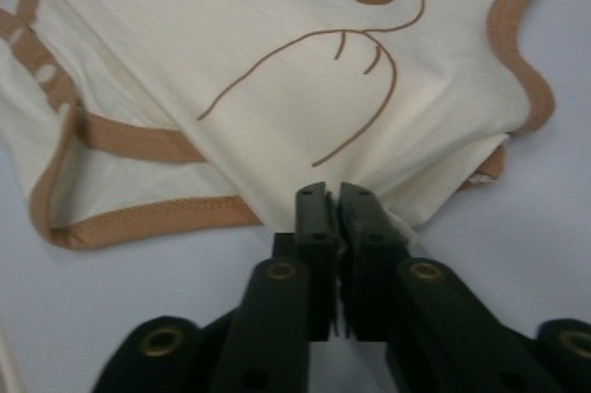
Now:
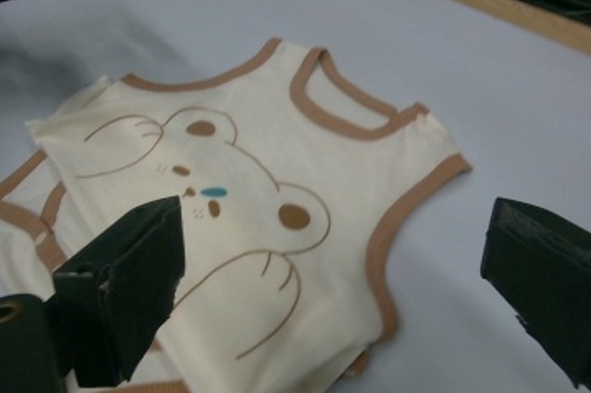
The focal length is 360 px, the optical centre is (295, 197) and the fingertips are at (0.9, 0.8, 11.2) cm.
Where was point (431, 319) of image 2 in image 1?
out of view
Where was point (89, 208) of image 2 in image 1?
[86, 1]
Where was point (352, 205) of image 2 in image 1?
out of view
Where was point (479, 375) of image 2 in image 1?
out of view
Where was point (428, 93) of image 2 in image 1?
out of view
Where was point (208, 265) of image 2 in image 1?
[256, 51]
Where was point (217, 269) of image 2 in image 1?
[269, 56]
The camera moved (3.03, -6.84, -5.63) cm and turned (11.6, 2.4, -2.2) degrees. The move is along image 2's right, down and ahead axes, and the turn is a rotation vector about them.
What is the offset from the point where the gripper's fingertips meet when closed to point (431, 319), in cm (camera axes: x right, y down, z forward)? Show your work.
In image 1: out of view, so can't triangulate
Depth by eye: about 18.9 cm
Right of the camera = (x - centre x) * depth / focal length = (431 - 295) * 18.9 / 360 = 7.1 cm
Down from the camera = (y - centre y) * depth / focal length = (319 - 197) * 18.9 / 360 = 6.4 cm
Offset = (right, down, depth) - fingertips = (7.1, 6.4, 18.9) - (0.9, 0.8, 11.2) = (6.2, 5.6, 7.7) cm
Between the fingers? no
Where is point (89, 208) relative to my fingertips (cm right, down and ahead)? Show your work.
In image 1: (86, 1)
Lens distortion: small
Corrected for the turn = (86, 1) rotated by (-11.6, -2.4, 2.2) degrees = (90, 76)
Disparity in y = 76 - 208 = -132 px
Pixels from centre = 76 - 197 = -121 px
Depth = (focal length * move down - pixels from centre * move ahead) / disparity = (360 * (-6.84) - (-121) * (-5.63)) / (-132) = (-2462.4 - 681.23) / (-132) = -3143.63 / (-132) = 23.8 cm
Right of the camera = (x - centre x) * depth / focal length = (89 - 295) * 23.8 / 360 = -13.6 cm
Down from the camera = (y - centre y) * depth / focal length = (208 - 197) * 23.8 / 360 = 0.7 cm
Offset = (right, down, depth) - fingertips = (-13.6, 0.7, 23.8) - (0.9, 0.8, 11.2) = (-14.5, -0.1, 12.6) cm
Between the fingers? no
